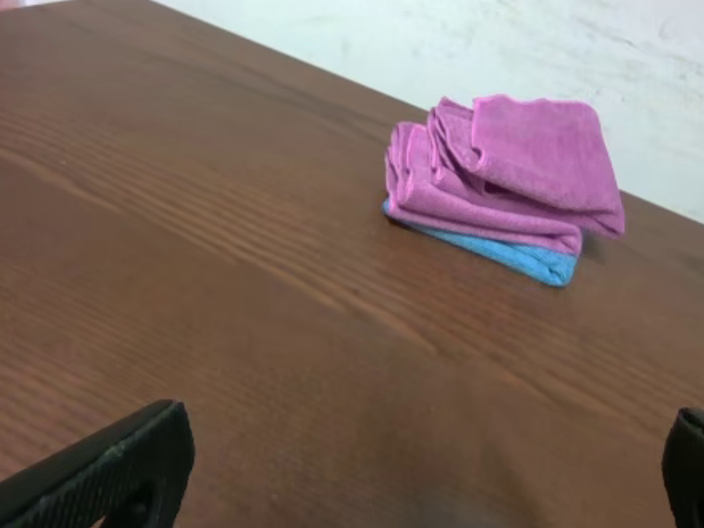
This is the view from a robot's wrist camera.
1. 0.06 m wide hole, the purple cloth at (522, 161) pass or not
no
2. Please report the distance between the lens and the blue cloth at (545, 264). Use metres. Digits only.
0.402
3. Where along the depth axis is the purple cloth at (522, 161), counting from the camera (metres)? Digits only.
0.373
